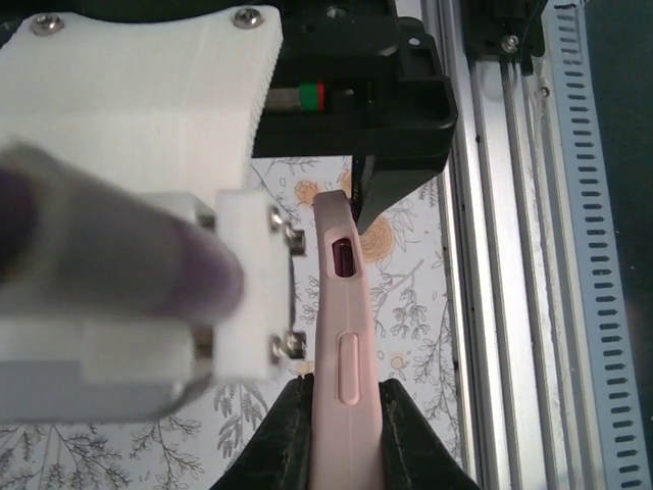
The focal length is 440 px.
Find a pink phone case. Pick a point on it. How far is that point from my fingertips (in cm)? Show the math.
Where the fingertips would meet: at (343, 403), depth ≈ 9.5 cm
Pink phone case: at (347, 403), depth ≈ 7.6 cm
Ahead = object depth − fingertip depth = 7.6 − 9.5 = -1.9 cm
Right of the fingertips ≈ 0.0 cm
Down from the fingertips ≈ -0.7 cm
Total distance = √(ahead² + right² + down²) = √((-1.9)² + 0.0² + (-0.7)²) = 2.0 cm
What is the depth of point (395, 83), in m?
0.10
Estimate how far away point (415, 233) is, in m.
0.35
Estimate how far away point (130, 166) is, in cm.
6.9
